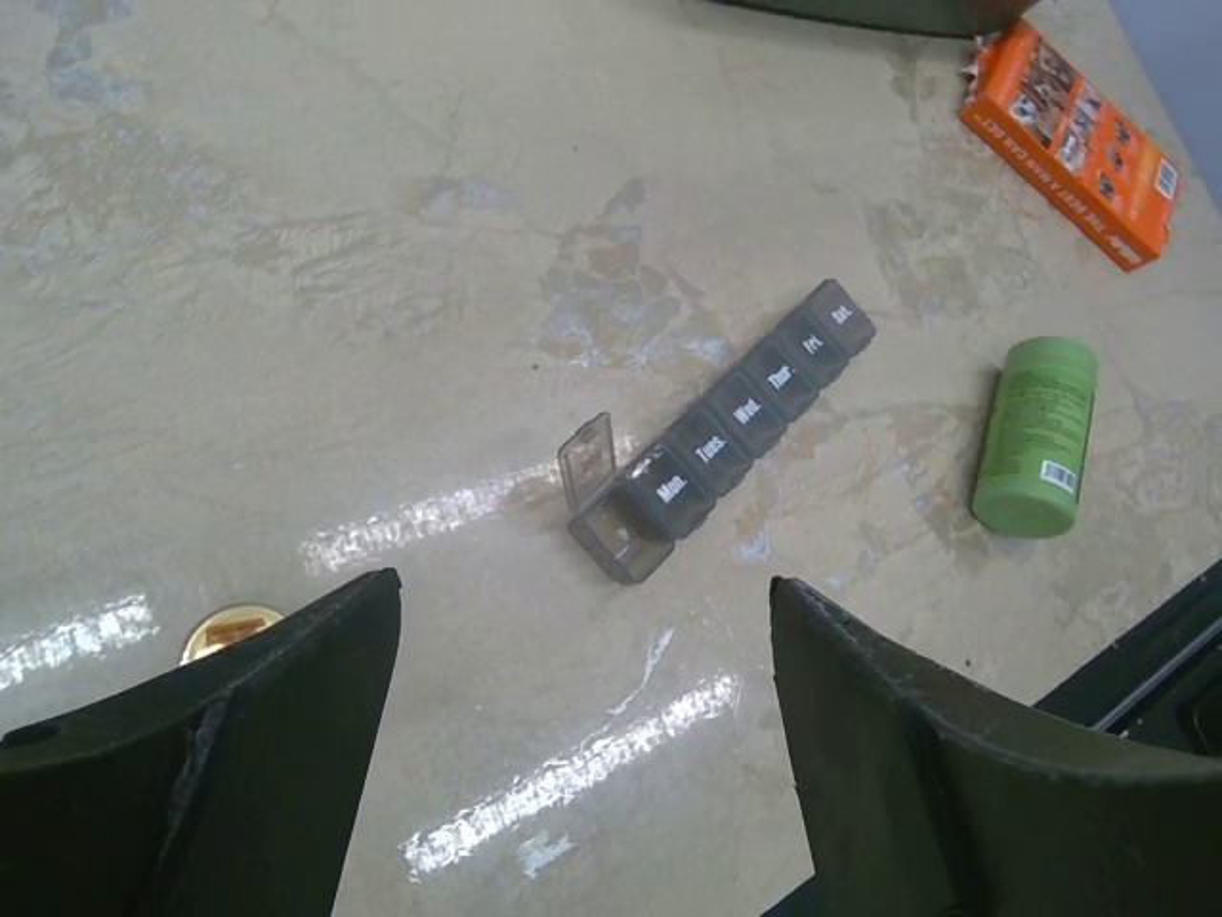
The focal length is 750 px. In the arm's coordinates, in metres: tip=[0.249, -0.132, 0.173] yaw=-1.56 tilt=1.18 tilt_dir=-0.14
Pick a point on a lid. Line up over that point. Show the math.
Lid: pixel (587, 457)
Spot straight below the gripper: (455, 644)
Gap right in the image: about 0.040 m
Gap up in the image: about 0.069 m
Image right, in the arm's axes = (cos(yaw), sin(yaw)) = (cos(-1.56), sin(-1.56)) = (0.011, -1.000)
Image up, in the arm's axes = (-sin(yaw), cos(yaw)) = (1.000, 0.011)
Move = gap right * image right + gap up * image up = 0.040 * (0.011, -1.000) + 0.069 * (1.000, 0.011) = (0.069, -0.039) m
New position = tip + move = (0.249, -0.132) + (0.069, -0.039) = (0.318, -0.171) m
Length of the move = sqrt(0.069^2 + (-0.039)^2) = 0.079 m
Already lined up (within 0.02 m)? 0.079 >= 0.02, so no
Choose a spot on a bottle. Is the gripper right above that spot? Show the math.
Bottle: pixel (1028, 486)
Spot straight below the gripper: (455, 644)
Gap right in the image: about 0.278 m
Gap up in the image: about 0.082 m
Image right, in the arm's axes = (cos(yaw), sin(yaw)) = (cos(-1.56), sin(-1.56)) = (0.011, -1.000)
Image up, in the arm's axes = (-sin(yaw), cos(yaw)) = (1.000, 0.011)
Move = gap right * image right + gap up * image up = 0.278 * (0.011, -1.000) + 0.082 * (1.000, 0.011) = (0.085, -0.277) m
New position = tip + move = (0.249, -0.132) + (0.085, -0.277) = (0.334, -0.409) m
Length of the move = sqrt(0.085^2 + (-0.277)^2) = 0.290 m
Lined up (within 0.02 m)? 0.290 >= 0.02, so no
